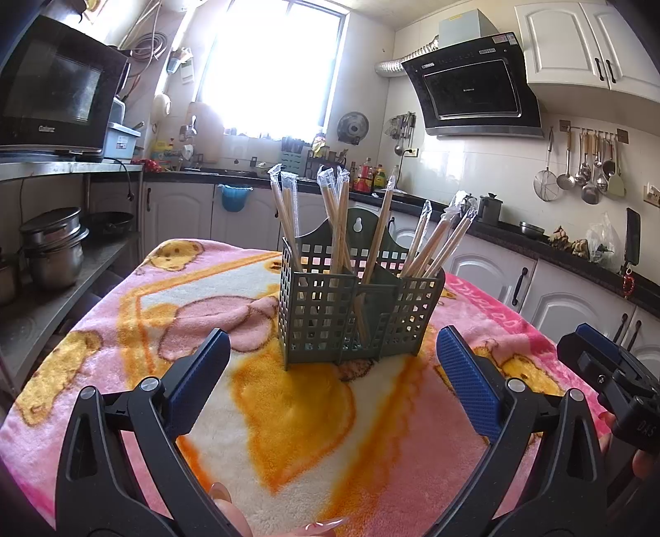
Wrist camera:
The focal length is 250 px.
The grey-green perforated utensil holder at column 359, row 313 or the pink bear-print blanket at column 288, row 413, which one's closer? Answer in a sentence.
In the comparison between the pink bear-print blanket at column 288, row 413 and the grey-green perforated utensil holder at column 359, row 313, the closer to the camera is the pink bear-print blanket.
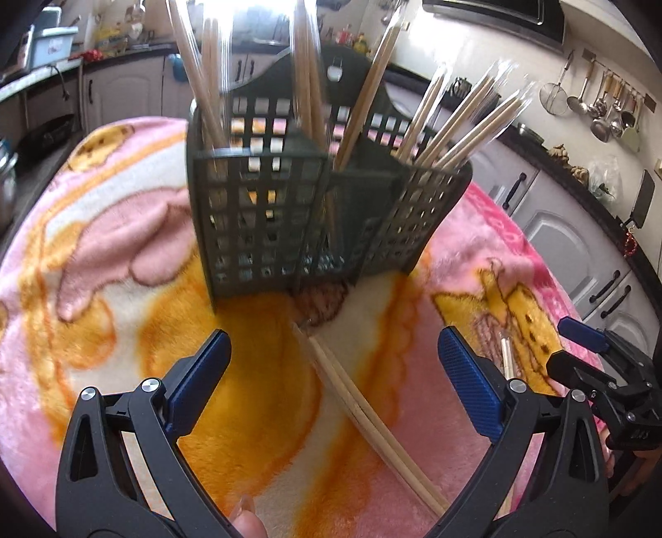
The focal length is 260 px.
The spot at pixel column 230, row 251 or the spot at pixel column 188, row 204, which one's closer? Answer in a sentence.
In the comparison between the spot at pixel column 188, row 204 and the spot at pixel column 230, row 251, the closer to the camera is the spot at pixel column 230, row 251.
